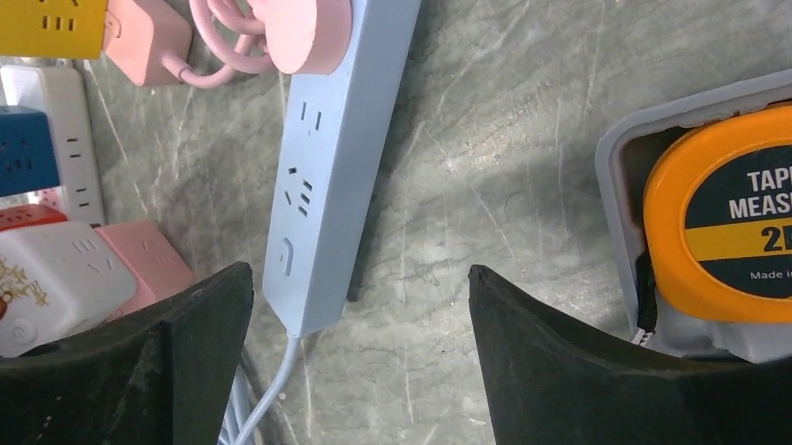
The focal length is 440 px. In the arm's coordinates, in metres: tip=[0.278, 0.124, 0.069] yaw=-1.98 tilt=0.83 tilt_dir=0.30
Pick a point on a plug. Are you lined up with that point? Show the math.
Plug: pixel (148, 31)
Spot straight below the gripper: (441, 228)
Offset right in the picture ~ -0.167 m
Offset up in the picture ~ 0.092 m
Picture right, in the arm's axes = (cos(yaw), sin(yaw)) = (cos(-1.98), sin(-1.98)) = (-0.398, -0.917)
Picture up, in the arm's axes = (-sin(yaw), cos(yaw)) = (0.917, -0.398)
Move = offset right * picture right + offset up * picture up = -0.167 * (-0.398, -0.917) + 0.092 * (0.917, -0.398) = (0.151, 0.117) m
New position = tip + move = (0.278, 0.124) + (0.151, 0.117) = (0.429, 0.241) m
Length of the move = sqrt(0.151**2 + 0.117**2) = 0.191 m
Lined up (within 0.02 m)? 0.191 >= 0.02, so no
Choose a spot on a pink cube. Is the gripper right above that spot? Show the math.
Pink cube: pixel (136, 241)
Spot straight below the gripper: (441, 228)
Offset right in the picture ~ -0.214 m
Offset up in the picture ~ -0.038 m
Picture right, in the arm's axes = (cos(yaw), sin(yaw)) = (cos(-1.98), sin(-1.98)) = (-0.398, -0.917)
Picture up, in the arm's axes = (-sin(yaw), cos(yaw)) = (0.917, -0.398)
Move = offset right * picture right + offset up * picture up = -0.214 * (-0.398, -0.917) + (-0.038) * (0.917, -0.398) = (0.050, 0.211) m
New position = tip + move = (0.278, 0.124) + (0.050, 0.211) = (0.328, 0.335) m
Length of the move = sqrt(0.050**2 + 0.211**2) = 0.217 m
Lined up (within 0.02 m)? 0.217 >= 0.02, so no
